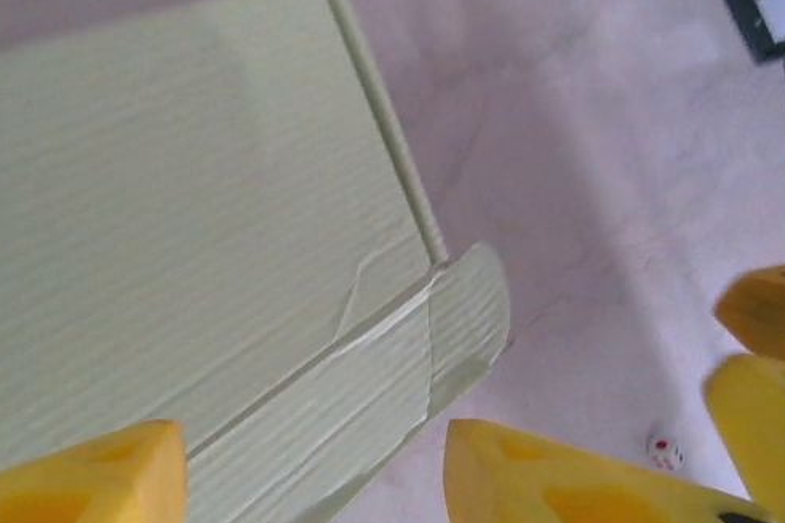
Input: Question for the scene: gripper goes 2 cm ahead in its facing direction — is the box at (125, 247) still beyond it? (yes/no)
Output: Yes.
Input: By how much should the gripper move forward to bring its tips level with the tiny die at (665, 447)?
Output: 19.2 cm ahead.
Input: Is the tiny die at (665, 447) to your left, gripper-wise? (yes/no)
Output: No.
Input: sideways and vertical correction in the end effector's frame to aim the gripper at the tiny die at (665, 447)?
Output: It's 20.3 cm right and 20.0 cm down in the gripper's frame.
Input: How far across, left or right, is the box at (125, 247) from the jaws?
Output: My estimate is 4.3 cm left.
